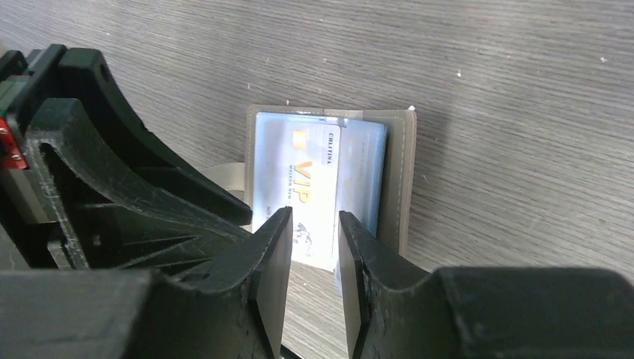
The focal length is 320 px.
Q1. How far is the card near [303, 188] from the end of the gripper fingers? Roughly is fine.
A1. 5 cm.

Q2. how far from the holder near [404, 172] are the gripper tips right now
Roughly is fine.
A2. I'd put it at 6 cm.

